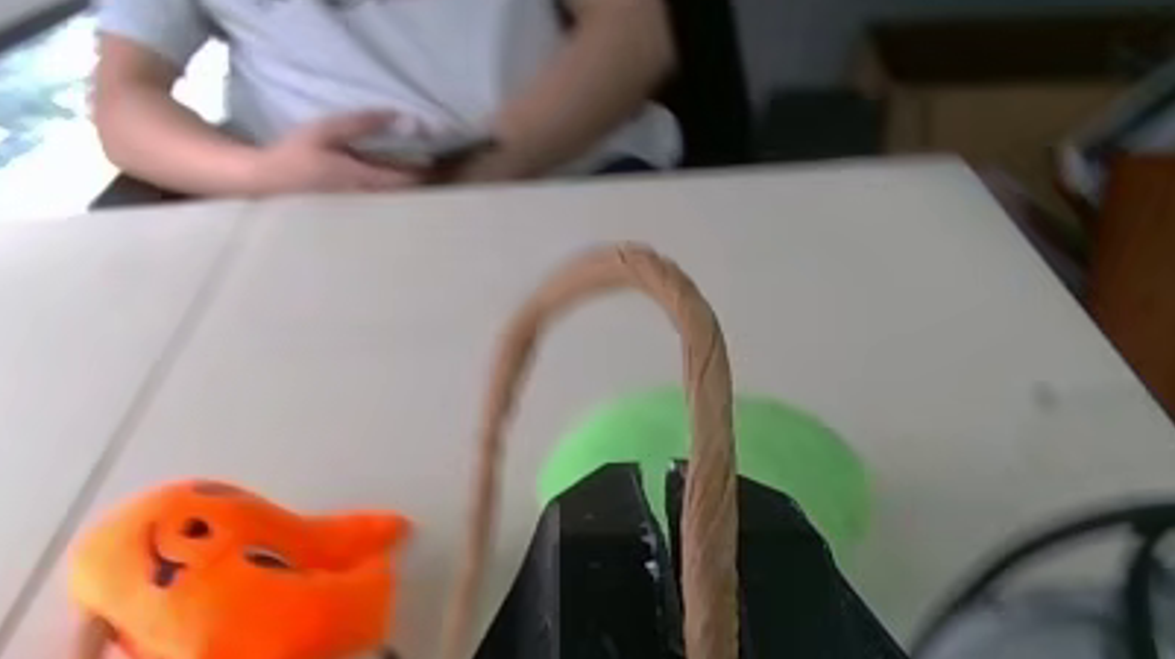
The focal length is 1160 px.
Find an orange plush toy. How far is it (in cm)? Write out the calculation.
Location: (227, 590)
Endpoints: (85, 612), (390, 602)
Size in the image = sqrt((390 - 85)**2 + (612 - 602)**2) = 305 px
Actual size ~ 8.4 cm
Depth = focal length * actual size / size in the image = 1160 * 8.4 / 305 = 31.9 cm
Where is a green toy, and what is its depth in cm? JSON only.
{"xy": [792, 455], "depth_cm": 34.1}
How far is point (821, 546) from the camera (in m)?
0.078
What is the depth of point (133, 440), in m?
0.454
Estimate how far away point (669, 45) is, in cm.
97.8
